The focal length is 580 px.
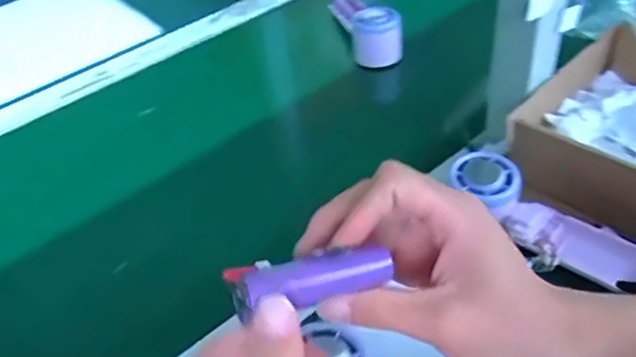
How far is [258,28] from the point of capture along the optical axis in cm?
83.4

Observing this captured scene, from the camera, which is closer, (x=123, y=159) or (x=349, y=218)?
(x=349, y=218)

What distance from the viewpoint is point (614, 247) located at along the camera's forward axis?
1.405 feet

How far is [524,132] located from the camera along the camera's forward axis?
0.47 m

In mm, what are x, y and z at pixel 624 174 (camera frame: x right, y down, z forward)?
(231, -3, 429)

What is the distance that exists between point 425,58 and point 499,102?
0.20 m

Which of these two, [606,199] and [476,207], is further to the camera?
[606,199]

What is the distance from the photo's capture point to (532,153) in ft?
1.56

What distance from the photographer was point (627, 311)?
0.907ft

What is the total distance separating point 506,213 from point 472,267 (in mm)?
222

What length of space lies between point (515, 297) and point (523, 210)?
0.22m

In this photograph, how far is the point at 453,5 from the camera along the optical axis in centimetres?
79.8

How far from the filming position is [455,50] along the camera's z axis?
724 millimetres

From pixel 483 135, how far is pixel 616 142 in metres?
0.12

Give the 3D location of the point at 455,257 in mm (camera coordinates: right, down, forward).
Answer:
(59, 34, 247)

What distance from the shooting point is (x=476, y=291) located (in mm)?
244

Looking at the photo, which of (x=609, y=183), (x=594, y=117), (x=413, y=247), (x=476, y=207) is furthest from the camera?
(x=594, y=117)

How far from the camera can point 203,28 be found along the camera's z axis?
811 mm

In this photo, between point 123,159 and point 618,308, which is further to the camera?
point 123,159

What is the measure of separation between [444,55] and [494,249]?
519mm

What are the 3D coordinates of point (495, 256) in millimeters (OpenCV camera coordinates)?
(76, 34, 247)

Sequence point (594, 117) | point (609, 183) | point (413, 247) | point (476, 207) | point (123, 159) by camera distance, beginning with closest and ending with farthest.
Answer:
point (476, 207) < point (413, 247) < point (609, 183) < point (594, 117) < point (123, 159)

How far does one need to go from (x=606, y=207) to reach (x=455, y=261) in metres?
0.27
